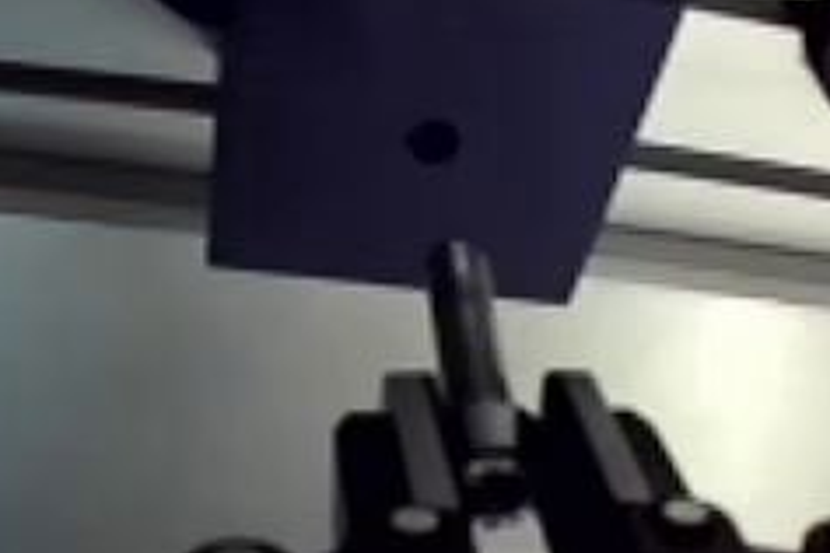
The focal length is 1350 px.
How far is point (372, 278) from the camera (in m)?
0.265
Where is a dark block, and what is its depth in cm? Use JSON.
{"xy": [453, 26], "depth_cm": 22.3}
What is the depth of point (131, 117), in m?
0.325
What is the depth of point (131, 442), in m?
0.399
